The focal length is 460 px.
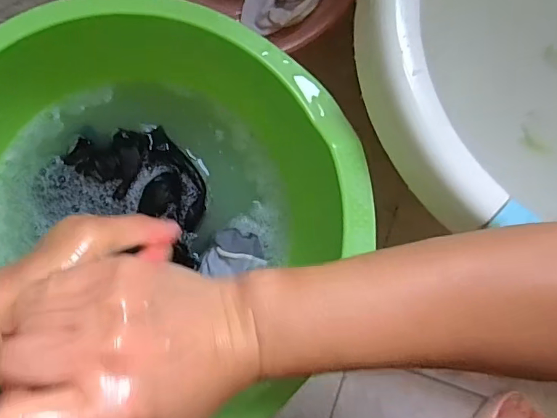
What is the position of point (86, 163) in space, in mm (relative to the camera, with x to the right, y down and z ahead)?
(-199, -47, 456)

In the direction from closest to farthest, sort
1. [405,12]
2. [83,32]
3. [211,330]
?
1. [211,330]
2. [405,12]
3. [83,32]

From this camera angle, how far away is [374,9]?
13.89 inches

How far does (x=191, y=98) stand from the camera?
0.49 metres

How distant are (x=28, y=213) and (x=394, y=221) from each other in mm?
416

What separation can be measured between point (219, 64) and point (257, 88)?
4.7 cm

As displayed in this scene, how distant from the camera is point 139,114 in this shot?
1.583 ft

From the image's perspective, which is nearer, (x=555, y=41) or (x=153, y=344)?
(x=153, y=344)

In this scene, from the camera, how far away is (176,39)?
46.7 cm

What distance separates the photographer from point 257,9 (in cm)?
55.1

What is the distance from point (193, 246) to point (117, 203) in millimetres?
91

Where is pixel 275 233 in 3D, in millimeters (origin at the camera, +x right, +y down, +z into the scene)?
(-5, 25, 490)

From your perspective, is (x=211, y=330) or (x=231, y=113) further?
(x=231, y=113)

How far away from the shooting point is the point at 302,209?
1.594ft

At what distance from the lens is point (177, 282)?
0.719 ft

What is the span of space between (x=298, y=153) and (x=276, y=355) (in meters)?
0.29

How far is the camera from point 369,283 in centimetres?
21.9

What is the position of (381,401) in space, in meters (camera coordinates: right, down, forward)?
(0.115, 0.221, 0.566)

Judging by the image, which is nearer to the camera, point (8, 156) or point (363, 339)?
point (363, 339)

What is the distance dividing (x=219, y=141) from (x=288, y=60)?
13.6 cm

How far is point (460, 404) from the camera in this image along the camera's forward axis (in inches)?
22.87

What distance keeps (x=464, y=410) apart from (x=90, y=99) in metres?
0.55

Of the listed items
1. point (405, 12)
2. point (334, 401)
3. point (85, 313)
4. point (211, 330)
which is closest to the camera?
point (85, 313)
